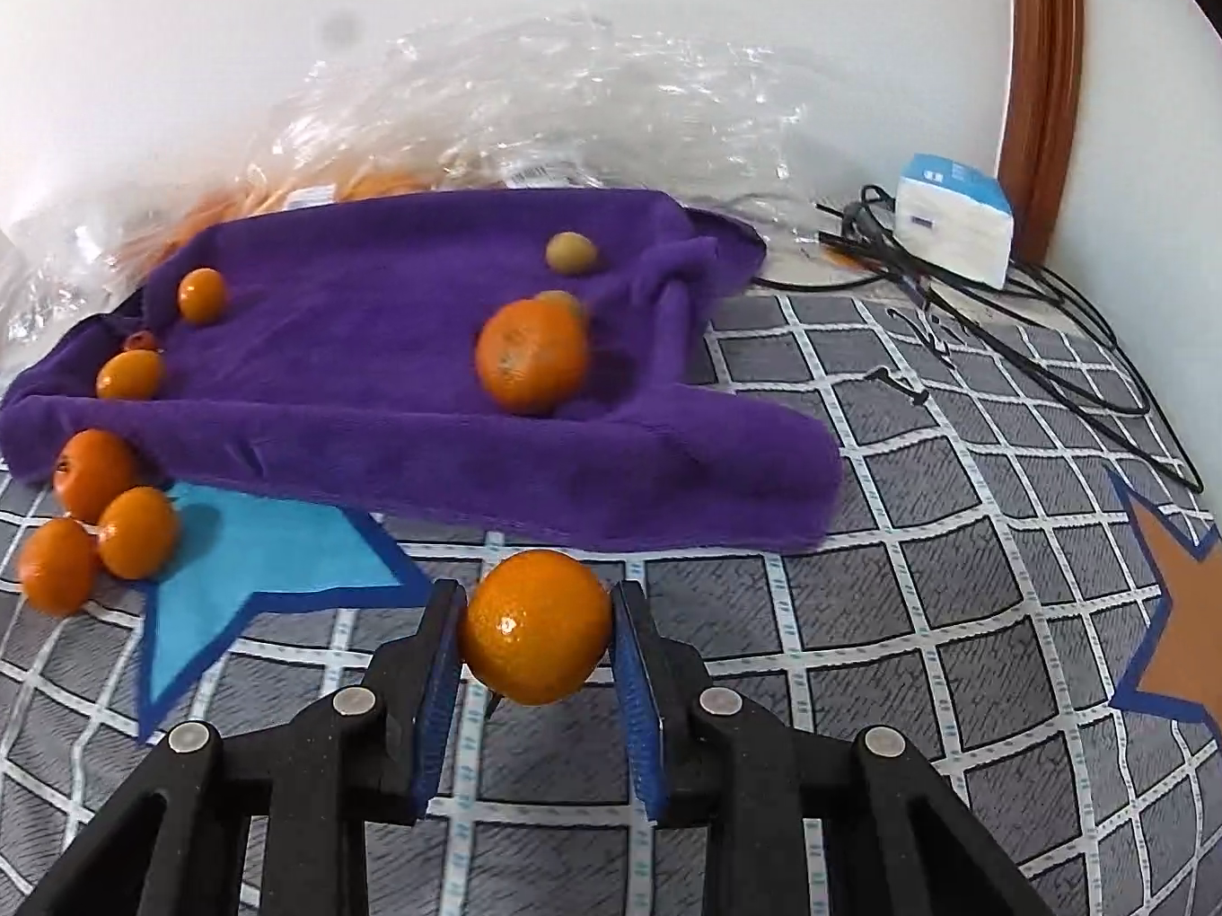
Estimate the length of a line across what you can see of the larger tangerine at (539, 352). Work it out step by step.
Actual size ≈ 4.1 cm
Edge pixels: (474, 358), (589, 349)
Apparent size = √((589 − 474)² + (358 − 349)²) = 115 px
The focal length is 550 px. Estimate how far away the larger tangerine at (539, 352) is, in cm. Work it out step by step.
Depth = focal length × actual size ÷ apparent size = 550 × 4.1 ÷ 115 = 19.6 cm
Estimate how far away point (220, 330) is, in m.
0.281
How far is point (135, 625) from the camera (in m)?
0.152
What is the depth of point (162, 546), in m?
0.166
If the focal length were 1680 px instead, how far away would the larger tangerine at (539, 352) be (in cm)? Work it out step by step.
Depth = focal length × actual size ÷ apparent size = 1680 × 4.1 ÷ 115 = 59.9 cm
